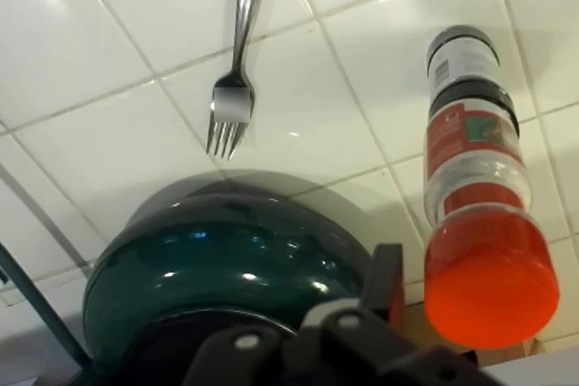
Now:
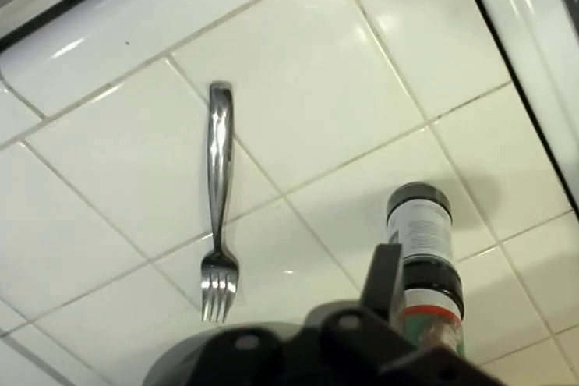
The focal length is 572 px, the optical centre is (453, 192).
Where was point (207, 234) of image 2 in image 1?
[226, 52]
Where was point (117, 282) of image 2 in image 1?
[115, 97]
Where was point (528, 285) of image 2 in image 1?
[559, 172]
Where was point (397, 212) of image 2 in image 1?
[444, 48]
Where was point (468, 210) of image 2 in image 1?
[515, 70]
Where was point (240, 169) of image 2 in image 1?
out of view
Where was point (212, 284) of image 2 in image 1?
[223, 111]
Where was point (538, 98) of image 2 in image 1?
out of view
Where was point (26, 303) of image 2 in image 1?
[7, 107]
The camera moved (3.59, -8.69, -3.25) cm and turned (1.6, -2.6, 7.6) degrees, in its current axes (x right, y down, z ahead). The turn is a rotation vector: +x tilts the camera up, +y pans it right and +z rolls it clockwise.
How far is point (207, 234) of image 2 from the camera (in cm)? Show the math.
Same point in image 1: (226, 52)
Lens distortion: small
With the camera's turn undone = (226, 52) rotated by (-1.6, 2.6, -7.6) degrees = (242, 100)
Disparity in y = 100 - 234 = -134 px
Pixels from centre = 100 - 192 = -92 px
Depth = (focal length * move down - pixels from centre * move ahead) / disparity = (572 * (-8.69) - (-92) * (-3.25)) / (-134) = (-4970.68 - 299) / (-134) = -5269.68 / (-134) = 39.3 cm
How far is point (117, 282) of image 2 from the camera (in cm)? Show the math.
Same point in image 1: (115, 97)
Lens distortion: small
With the camera's turn undone = (115, 97) rotated by (-1.6, 2.6, -7.6) degrees = (142, 158)
Disparity in y = 158 - 282 = -124 px
Pixels from centre = 158 - 192 = -34 px
Depth = (focal length * move down - pixels from centre * move ahead) / disparity = (572 * (-8.69) - (-34) * (-3.25)) / (-124) = (-4970.68 - 110.5) / (-124) = -5081.18 / (-124) = 41.0 cm
